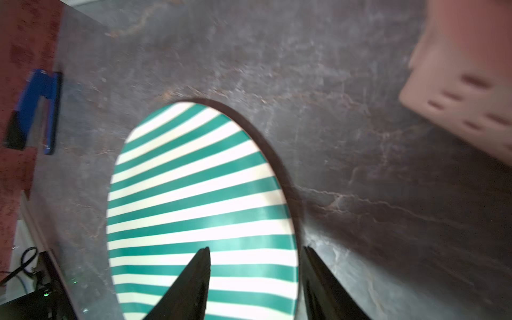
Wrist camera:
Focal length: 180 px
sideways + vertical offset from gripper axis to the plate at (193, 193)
Shift 5.9 cm left and 2.1 cm down.
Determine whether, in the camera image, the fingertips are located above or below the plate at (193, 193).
In the camera image, the fingertips are below the plate at (193, 193).
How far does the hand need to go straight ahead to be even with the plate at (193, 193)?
7.9 cm or so.
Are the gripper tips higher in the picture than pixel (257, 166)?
No.
